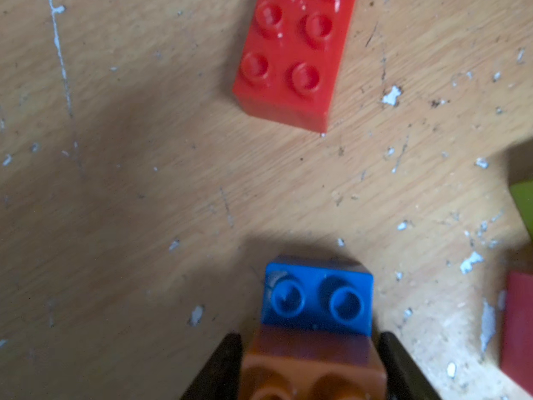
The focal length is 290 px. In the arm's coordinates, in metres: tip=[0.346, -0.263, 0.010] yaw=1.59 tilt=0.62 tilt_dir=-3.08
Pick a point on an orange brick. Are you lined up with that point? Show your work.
Orange brick: pixel (311, 390)
Where the gripper would land if lowered straight down: (302, 346)
Offset right in the image ≈ 0.003 m
Offset up in the image ≈ 0.001 m
Image right, in the arm's axes = (cos(yaw), sin(yaw)) = (cos(1.59), sin(1.59)) = (-0.019, 1.000)
Image up, in the arm's axes = (-sin(yaw), cos(yaw)) = (-1.000, -0.019)
Move = offset right * image right + offset up * image up = 0.003 * (-0.019, 1.000) + 0.001 * (-1.000, -0.019) = (-0.001, 0.003) m
Target = tip + move = (0.346, -0.263) + (-0.001, 0.003) = (0.345, -0.260) m
Length of the move = sqrt((-0.001)^2 + 0.003^2) = 0.003 m
Lined up (within 0.02 m)? 0.003 < 0.02, so yes
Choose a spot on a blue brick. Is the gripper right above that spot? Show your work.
Blue brick: pixel (318, 302)
Where the gripper would land if lowered straight down: (302, 346)
Offset right in the image ≈ 0.005 m
Offset up in the image ≈ 0.017 m
Image right, in the arm's axes = (cos(yaw), sin(yaw)) = (cos(1.59), sin(1.59)) = (-0.019, 1.000)
Image up, in the arm's axes = (-sin(yaw), cos(yaw)) = (-1.000, -0.019)
Move = offset right * image right + offset up * image up = 0.005 * (-0.019, 1.000) + 0.017 * (-1.000, -0.019) = (-0.017, 0.005) m
Target = tip + move = (0.346, -0.263) + (-0.017, 0.005) = (0.329, -0.258) m
Length of the move = sqrt((-0.017)^2 + 0.005^2) = 0.018 m
Lined up (within 0.02 m)? 0.018 < 0.02, so yes
